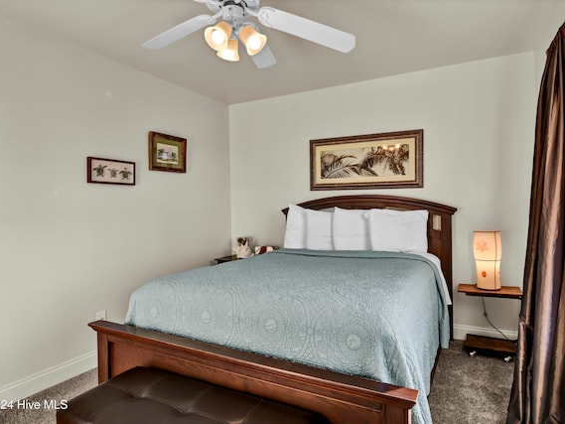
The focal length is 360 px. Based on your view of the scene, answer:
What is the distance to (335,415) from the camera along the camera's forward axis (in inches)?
56.8

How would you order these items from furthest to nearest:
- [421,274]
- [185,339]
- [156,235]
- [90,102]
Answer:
1. [156,235]
2. [90,102]
3. [421,274]
4. [185,339]

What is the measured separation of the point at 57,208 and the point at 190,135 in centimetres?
161

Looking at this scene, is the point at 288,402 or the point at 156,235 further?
the point at 156,235

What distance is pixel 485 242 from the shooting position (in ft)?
9.37

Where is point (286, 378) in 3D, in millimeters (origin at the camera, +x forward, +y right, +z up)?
(1506, 18, -704)

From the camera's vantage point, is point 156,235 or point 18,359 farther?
point 156,235

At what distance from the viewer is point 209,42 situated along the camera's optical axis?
6.37ft

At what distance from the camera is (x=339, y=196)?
3762mm

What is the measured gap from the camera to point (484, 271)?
2.87 meters

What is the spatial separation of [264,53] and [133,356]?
194 cm

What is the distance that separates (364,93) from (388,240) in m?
1.57

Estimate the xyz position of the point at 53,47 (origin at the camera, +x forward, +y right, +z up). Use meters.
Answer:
(2.72, -1.71, 1.23)

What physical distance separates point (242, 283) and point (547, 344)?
1.58 metres

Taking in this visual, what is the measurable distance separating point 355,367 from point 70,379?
7.81 feet

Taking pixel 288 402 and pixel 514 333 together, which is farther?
pixel 514 333

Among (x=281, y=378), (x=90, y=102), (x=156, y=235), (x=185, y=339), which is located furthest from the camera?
(x=156, y=235)

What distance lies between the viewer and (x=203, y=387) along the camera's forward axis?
1638 millimetres

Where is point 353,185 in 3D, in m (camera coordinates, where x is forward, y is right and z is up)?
(3.72, 0.75, 0.28)

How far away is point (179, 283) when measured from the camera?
2.04 meters

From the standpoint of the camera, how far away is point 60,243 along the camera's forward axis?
8.97ft

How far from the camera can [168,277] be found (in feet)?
7.22

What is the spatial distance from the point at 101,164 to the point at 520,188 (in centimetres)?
356
